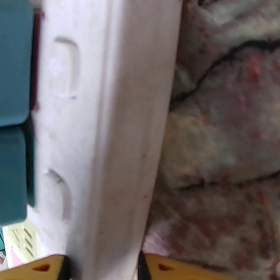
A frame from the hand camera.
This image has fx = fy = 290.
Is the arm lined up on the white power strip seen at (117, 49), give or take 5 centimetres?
nope
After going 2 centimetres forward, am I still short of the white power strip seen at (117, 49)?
nope
